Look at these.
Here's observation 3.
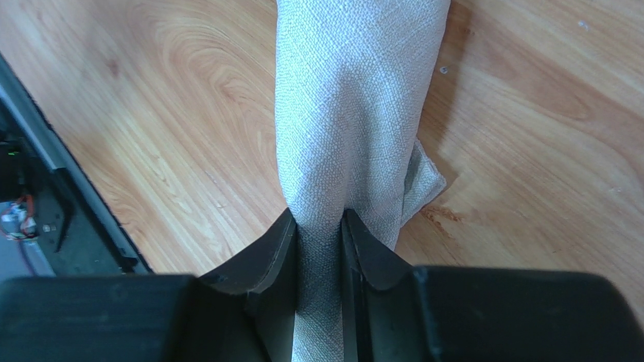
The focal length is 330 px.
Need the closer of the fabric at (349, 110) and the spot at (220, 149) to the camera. fabric at (349, 110)
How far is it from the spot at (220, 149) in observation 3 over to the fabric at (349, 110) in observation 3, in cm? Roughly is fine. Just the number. 11
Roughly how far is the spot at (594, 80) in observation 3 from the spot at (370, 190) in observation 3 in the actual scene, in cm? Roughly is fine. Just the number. 8
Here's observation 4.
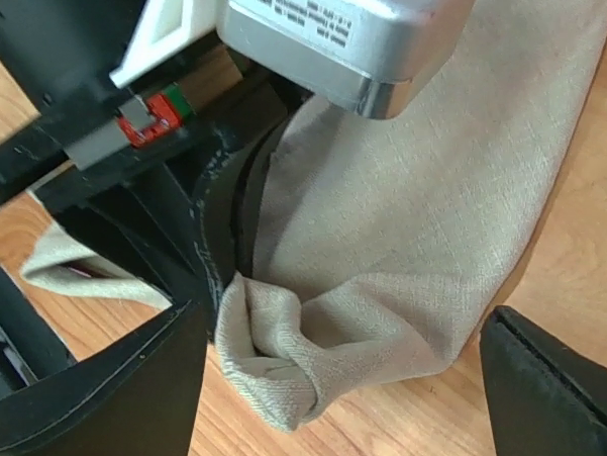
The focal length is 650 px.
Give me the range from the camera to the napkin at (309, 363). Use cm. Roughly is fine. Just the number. 18
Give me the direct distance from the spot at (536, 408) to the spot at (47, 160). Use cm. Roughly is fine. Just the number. 16
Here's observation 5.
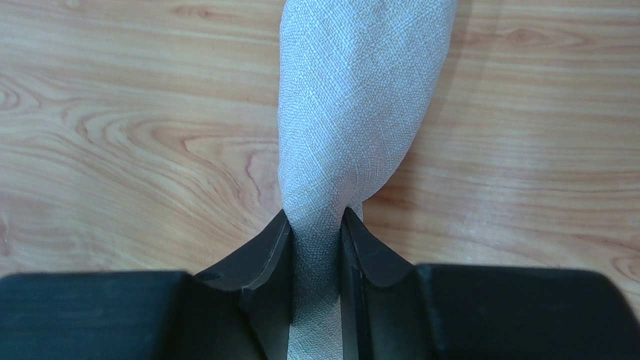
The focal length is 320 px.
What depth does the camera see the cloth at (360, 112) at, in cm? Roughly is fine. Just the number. 11
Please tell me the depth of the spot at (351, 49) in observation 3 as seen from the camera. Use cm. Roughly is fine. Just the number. 12
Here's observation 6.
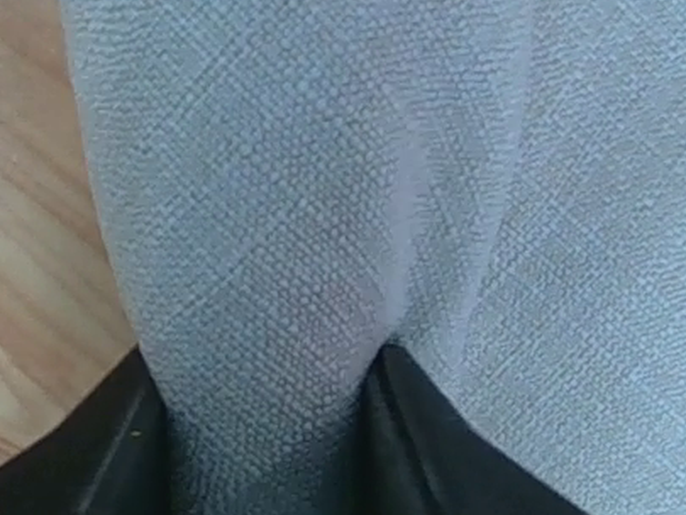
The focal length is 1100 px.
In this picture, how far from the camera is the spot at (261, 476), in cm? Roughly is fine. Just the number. 13
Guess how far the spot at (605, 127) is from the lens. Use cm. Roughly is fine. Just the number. 15
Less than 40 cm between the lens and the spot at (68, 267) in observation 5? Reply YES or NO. YES
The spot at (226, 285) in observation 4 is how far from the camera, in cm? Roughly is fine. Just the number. 22
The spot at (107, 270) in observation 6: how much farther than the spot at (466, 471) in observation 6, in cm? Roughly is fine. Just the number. 5
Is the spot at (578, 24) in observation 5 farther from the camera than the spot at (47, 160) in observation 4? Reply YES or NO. NO
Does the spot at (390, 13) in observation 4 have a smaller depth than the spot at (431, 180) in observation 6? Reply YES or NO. YES
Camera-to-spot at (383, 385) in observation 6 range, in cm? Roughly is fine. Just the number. 12
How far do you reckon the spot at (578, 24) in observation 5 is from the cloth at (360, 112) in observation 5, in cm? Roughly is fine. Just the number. 9
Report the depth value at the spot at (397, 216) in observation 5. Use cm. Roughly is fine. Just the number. 15
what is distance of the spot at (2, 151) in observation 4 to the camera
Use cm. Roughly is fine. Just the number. 19
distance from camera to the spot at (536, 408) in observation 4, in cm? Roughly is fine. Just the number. 10
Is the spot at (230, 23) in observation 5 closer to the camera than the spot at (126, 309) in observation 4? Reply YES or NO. YES
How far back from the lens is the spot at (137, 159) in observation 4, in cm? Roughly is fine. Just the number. 16
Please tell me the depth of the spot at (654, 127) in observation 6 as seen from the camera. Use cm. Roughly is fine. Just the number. 15
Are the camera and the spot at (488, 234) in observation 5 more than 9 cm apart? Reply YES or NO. YES
